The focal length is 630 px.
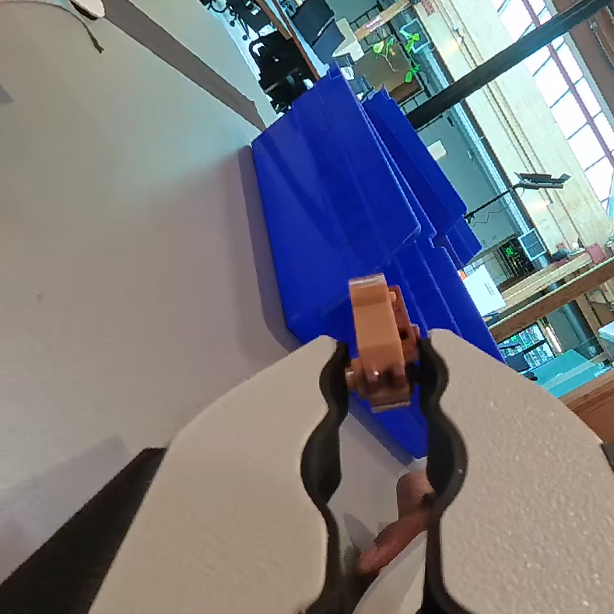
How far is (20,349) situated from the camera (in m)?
0.183

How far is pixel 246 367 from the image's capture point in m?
0.307

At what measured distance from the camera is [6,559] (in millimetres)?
138

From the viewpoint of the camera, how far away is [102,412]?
0.195 metres

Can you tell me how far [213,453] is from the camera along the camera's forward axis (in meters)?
0.094

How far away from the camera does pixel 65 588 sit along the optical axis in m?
0.073

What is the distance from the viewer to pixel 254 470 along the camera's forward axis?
8.9 centimetres
